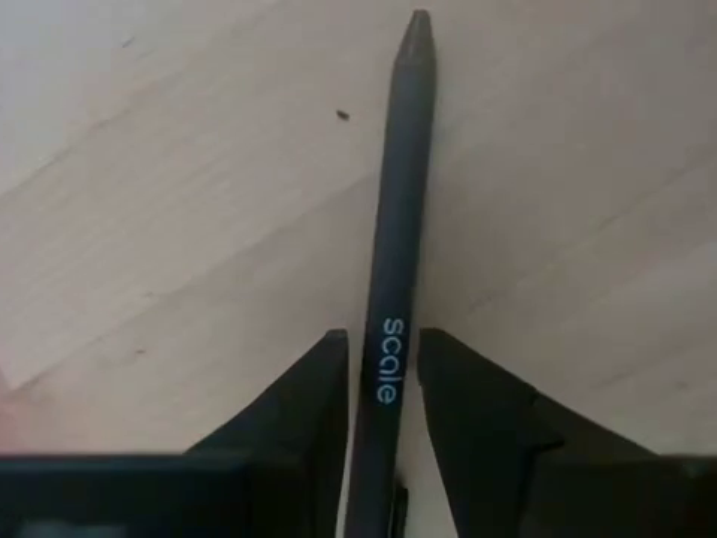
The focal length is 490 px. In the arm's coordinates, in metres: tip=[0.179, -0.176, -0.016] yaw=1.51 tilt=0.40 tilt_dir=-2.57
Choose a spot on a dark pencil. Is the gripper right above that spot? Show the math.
Dark pencil: at (393, 284)
Going straight down, the gripper lands at: (396, 349)
Gap right in the picture ≈ 0.000 m
Gap up in the picture ≈ 0.015 m
Picture right, in the arm's axes = (cos(yaw), sin(yaw)) = (cos(1.51), sin(1.51)) = (0.061, 0.998)
Picture up, in the arm's axes = (-sin(yaw), cos(yaw)) = (-0.998, 0.061)
Move = gap right × picture right + gap up × picture up = 0.000 × (0.061, 0.998) + 0.015 × (-0.998, 0.061) = (-0.015, 0.001) m
New position = tip + move = (0.179, -0.176) + (-0.015, 0.001) = (0.164, -0.175) m
Distance to move = √((-0.015)² + 0.001²) = 0.015 m
Lined up (within 0.02 m)? 0.015 < 0.02, so yes
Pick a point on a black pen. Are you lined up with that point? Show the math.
Black pen: at (396, 224)
Going straight down, the gripper lands at: (396, 349)
Gap right in the picture ≈ 0.001 m
Gap up in the picture ≈ 0.027 m
Picture right, in the arm's axes = (cos(yaw), sin(yaw)) = (cos(1.51), sin(1.51)) = (0.061, 0.998)
Picture up, in the arm's axes = (-sin(yaw), cos(yaw)) = (-0.998, 0.061)
Move = gap right × picture right + gap up × picture up = 0.001 × (0.061, 0.998) + 0.027 × (-0.998, 0.061) = (-0.027, 0.003) m
New position = tip + move = (0.179, -0.176) + (-0.027, 0.003) = (0.152, -0.173) m
Distance to move = √((-0.027)² + 0.003²) = 0.027 m
Lined up (within 0.02 m)? 0.027 ≥ 0.02, so no
